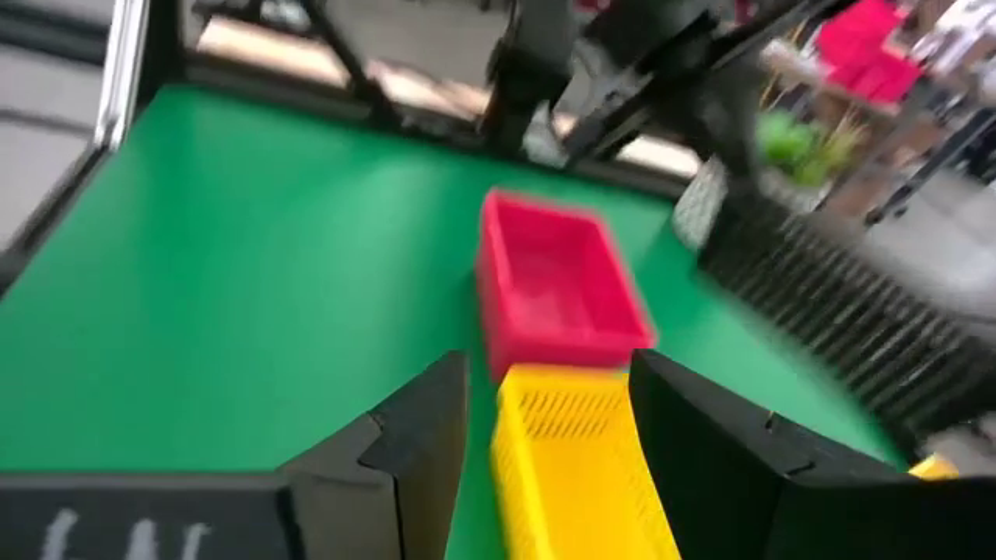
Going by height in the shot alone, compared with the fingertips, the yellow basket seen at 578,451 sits lower.
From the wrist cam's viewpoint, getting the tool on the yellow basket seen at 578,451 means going down.
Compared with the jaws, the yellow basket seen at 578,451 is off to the right.
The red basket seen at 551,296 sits 33.8 centimeters from the gripper's fingertips.
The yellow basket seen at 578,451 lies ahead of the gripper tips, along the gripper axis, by 18.2 centimeters.
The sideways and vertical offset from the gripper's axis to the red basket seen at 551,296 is 3.3 centimeters right and 11.2 centimeters down.
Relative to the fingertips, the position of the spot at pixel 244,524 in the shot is lower.
